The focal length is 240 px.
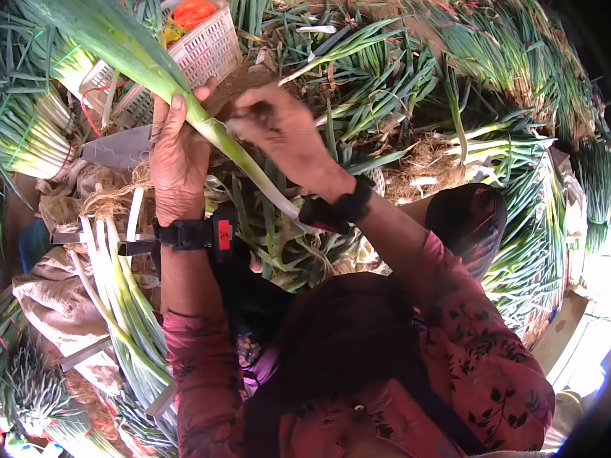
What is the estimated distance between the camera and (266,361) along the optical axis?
345 mm

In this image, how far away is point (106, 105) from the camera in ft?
1.282

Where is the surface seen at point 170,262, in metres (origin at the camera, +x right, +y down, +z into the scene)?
(-0.159, 0.041, 0.244)

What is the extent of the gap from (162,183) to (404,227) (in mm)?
289

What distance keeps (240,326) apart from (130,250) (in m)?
0.234

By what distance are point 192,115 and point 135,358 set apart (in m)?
0.691

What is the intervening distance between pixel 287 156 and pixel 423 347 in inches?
10.63

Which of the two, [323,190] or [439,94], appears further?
[439,94]

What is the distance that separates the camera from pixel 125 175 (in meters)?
0.564

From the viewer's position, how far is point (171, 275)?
0.244 metres

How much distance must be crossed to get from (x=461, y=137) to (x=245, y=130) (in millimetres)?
793

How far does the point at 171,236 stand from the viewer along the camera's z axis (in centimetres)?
24.2

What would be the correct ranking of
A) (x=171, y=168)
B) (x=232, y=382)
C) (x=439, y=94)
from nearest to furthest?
(x=171, y=168)
(x=232, y=382)
(x=439, y=94)

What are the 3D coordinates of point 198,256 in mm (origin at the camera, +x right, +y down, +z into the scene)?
(-130, 34, 263)

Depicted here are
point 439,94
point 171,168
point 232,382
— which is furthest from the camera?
point 439,94

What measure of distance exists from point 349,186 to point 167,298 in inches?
10.24

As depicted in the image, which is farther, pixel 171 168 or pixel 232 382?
pixel 232 382

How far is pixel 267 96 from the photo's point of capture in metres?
0.219

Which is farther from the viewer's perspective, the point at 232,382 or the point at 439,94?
the point at 439,94

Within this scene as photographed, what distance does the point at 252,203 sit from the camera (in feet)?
2.272

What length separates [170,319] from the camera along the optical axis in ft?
0.804

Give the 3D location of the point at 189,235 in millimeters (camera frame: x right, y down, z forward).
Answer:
(-134, 8, 248)

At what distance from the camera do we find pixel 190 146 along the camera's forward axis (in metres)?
0.249
